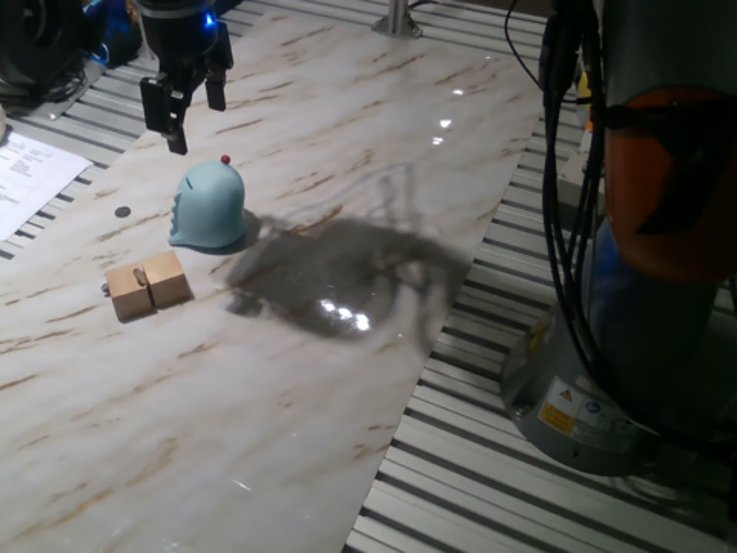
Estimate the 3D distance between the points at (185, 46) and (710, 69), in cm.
46.9
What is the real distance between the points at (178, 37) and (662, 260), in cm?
48.5
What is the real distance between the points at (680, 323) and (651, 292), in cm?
13.8
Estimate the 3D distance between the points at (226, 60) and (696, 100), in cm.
51.6
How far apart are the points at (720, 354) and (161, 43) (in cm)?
61.8
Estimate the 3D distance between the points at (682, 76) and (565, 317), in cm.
29.4
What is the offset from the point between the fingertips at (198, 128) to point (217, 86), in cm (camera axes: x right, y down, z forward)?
2.2, -4.9, 0.0
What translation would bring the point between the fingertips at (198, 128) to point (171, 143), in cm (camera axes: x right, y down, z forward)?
-2.5, 2.7, -4.5
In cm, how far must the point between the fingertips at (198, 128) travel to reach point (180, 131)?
5.9
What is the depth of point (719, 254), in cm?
48.6
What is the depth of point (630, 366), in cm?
65.8
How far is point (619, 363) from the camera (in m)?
0.662
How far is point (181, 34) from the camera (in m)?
0.705
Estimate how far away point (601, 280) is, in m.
0.675
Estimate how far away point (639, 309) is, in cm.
65.2
